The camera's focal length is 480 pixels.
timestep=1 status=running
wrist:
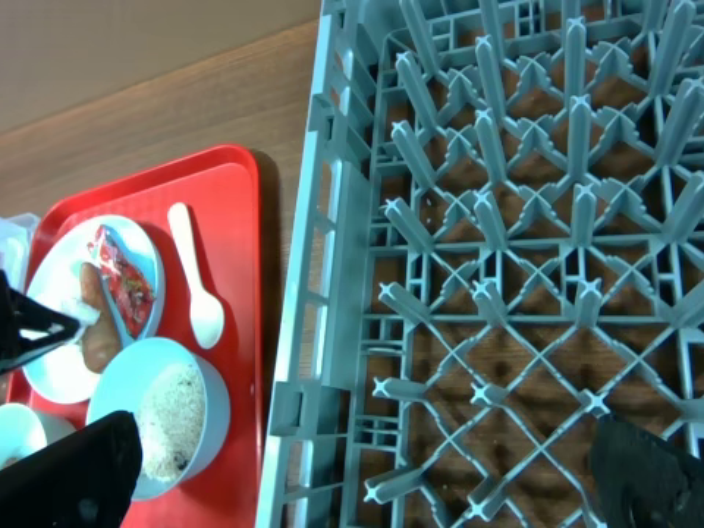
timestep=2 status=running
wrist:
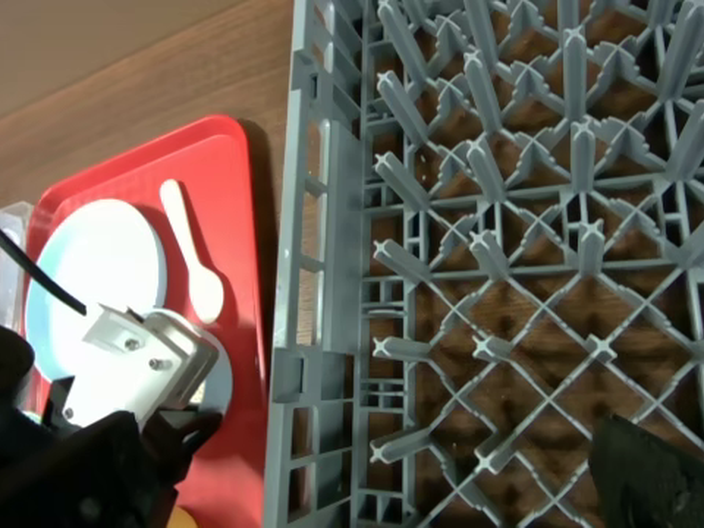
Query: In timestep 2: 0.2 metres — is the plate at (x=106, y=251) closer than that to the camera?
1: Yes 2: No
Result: 2: No
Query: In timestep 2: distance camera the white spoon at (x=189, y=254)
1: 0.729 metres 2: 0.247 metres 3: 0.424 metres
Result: 3: 0.424 metres
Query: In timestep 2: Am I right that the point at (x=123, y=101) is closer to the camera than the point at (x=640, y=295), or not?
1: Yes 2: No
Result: 2: No
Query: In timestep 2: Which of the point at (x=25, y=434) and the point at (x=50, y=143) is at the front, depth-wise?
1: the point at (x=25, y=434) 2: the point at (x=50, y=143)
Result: 1: the point at (x=25, y=434)
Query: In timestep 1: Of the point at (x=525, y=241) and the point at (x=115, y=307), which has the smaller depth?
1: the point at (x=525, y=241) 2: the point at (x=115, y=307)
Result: 1: the point at (x=525, y=241)
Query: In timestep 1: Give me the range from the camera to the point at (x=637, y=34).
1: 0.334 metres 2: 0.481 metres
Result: 1: 0.334 metres
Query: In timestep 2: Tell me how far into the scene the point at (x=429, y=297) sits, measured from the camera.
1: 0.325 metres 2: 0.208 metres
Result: 1: 0.325 metres
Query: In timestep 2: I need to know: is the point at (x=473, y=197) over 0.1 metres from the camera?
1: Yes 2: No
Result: 1: Yes
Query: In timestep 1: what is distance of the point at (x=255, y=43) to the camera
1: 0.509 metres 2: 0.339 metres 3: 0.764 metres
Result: 1: 0.509 metres
